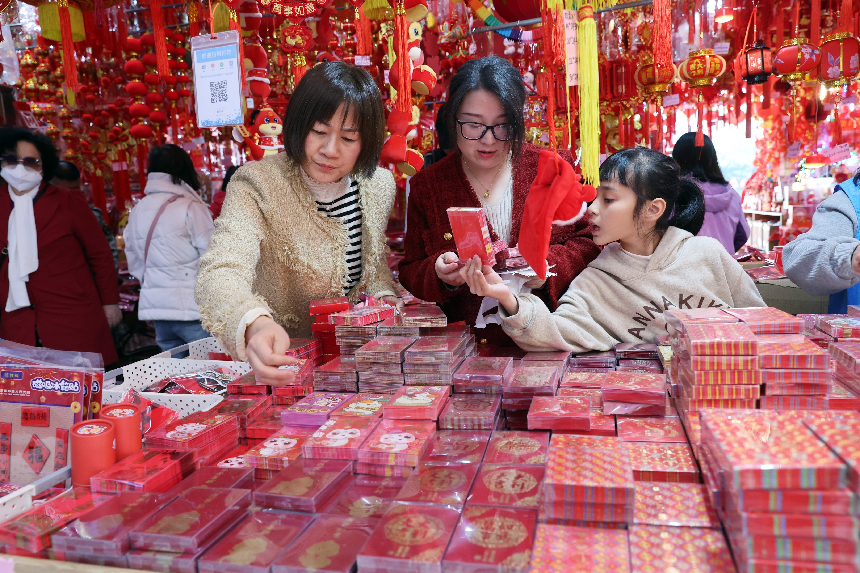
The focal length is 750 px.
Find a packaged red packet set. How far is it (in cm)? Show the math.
Position in the image: (109, 524)
Endpoints: (58, 551), (168, 494)
Span in the image = √((168 − 58)² + (551 − 494)²) = 124 px
Actual span ≈ 16.0 cm
Depth = focal length × actual span ÷ span in the image = 750 × 16.0 ÷ 124 = 96.8 cm
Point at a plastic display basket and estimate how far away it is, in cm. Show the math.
Position in the image: (160, 371)
Endpoints: (105, 383), (249, 371)
Span in the image = √((249 − 105)² + (383 − 371)²) = 144 px
Actual span ≈ 30.6 cm
Depth = focal length × actual span ÷ span in the image = 750 × 30.6 ÷ 144 = 159.4 cm
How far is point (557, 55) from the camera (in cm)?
161.7
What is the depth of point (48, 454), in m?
1.15
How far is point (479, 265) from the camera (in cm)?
136.3
